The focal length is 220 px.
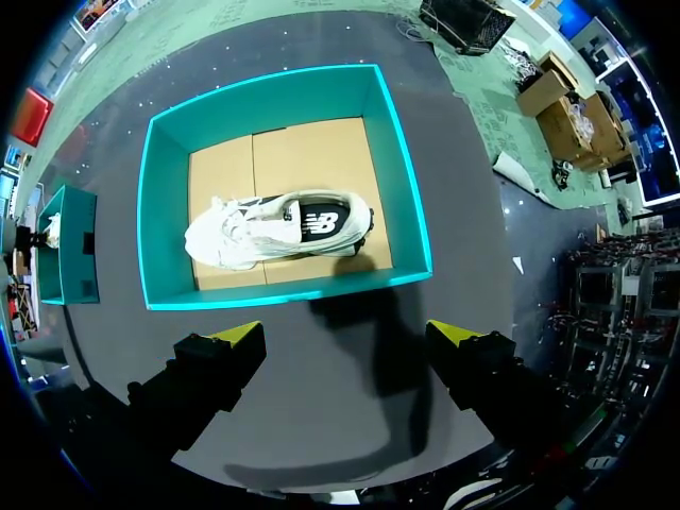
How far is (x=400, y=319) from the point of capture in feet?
1.20

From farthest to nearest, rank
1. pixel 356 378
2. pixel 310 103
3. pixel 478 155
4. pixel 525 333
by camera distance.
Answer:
1. pixel 525 333
2. pixel 478 155
3. pixel 356 378
4. pixel 310 103

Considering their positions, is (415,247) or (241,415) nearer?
(415,247)

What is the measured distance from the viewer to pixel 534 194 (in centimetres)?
124.8

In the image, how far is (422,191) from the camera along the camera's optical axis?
0.39 m

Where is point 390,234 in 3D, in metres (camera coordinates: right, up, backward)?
(0.072, 0.016, -0.351)

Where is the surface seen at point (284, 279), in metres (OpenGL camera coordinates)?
(-0.098, -0.057, -0.354)

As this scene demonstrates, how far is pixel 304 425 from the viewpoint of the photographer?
1.109 feet

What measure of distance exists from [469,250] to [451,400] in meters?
0.33

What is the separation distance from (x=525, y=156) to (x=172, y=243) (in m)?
2.11

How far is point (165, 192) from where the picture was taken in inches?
11.02

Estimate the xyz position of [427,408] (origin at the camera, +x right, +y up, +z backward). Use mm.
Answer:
(174, -346, -358)

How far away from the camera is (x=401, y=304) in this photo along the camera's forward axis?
0.37m

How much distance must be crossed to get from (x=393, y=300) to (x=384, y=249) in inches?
3.49

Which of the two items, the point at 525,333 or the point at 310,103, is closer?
the point at 310,103

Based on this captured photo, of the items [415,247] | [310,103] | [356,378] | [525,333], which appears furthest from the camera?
[525,333]

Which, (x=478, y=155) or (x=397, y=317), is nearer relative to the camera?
(x=397, y=317)

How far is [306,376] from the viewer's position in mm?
348

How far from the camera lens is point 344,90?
0.30 meters

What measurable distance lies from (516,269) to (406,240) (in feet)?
4.78

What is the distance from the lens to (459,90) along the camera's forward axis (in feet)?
4.17

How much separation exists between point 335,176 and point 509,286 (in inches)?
16.88

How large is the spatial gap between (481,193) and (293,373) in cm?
50.5
